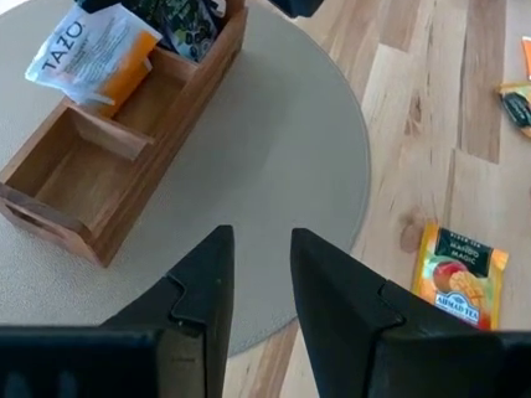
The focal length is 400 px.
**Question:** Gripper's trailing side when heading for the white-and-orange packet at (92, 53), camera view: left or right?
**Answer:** Right.

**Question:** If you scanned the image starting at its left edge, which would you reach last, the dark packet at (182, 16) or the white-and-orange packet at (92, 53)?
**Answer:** The dark packet.

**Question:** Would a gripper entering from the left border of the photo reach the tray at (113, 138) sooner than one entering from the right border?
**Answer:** Yes.

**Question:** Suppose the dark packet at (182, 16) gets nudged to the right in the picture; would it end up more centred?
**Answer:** Yes.

